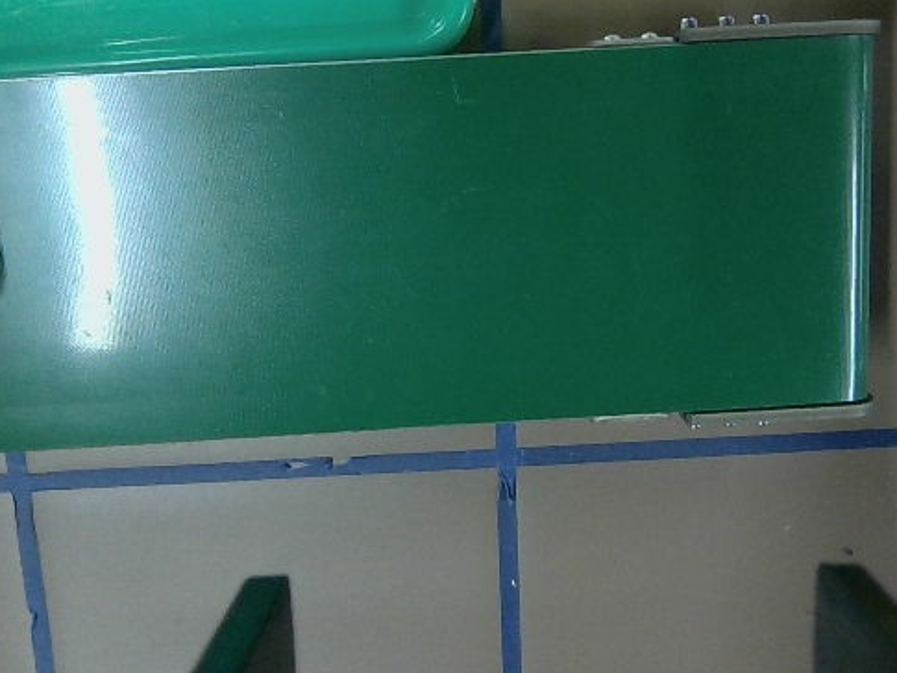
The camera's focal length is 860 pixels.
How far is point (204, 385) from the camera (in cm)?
35.2
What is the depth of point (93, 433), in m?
0.354
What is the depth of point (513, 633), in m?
0.451
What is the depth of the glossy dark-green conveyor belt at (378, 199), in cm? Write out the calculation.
True size: about 14.7 cm
Edges: (371, 62), (391, 426)
Size in the image = sqrt((391 - 371)^2 + (426 - 62)^2) = 365 px
Depth = focal length * true size / size in the image = 860 * 14.7 / 365 = 34.6 cm
